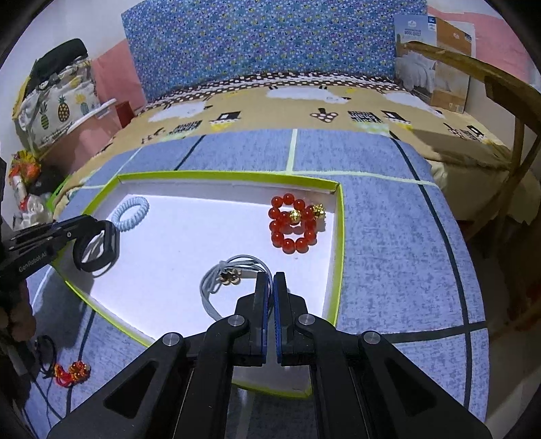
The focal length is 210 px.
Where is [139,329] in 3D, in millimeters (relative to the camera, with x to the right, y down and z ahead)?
(-98, 82, 118)

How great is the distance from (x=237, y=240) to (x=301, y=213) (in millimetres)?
56

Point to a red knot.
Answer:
(71, 370)

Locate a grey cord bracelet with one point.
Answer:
(216,287)

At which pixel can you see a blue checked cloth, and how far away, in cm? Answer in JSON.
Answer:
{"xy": [399, 243], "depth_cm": 14.8}

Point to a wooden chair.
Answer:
(512, 99)

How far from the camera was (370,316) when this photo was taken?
4.48 inches

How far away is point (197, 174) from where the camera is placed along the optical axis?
0.20 meters

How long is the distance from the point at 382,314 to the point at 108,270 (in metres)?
0.24

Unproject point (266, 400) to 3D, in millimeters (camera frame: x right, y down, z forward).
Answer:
(-2, 103, 86)

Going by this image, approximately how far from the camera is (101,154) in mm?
584

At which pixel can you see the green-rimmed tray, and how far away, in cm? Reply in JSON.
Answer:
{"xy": [340, 236], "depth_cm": 12.9}

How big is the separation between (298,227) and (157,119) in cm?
89.8

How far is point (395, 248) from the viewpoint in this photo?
0.477 ft

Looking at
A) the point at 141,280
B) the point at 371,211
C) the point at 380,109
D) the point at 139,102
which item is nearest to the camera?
the point at 141,280

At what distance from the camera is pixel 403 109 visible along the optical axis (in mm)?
602

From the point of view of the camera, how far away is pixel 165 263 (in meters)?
0.16

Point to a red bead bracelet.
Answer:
[294, 224]

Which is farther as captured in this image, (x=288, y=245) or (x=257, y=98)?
(x=257, y=98)

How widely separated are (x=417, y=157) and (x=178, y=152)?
0.36 m

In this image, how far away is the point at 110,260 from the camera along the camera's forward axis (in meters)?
0.16

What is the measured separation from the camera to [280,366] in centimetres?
10.0

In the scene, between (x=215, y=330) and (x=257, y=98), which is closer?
(x=215, y=330)
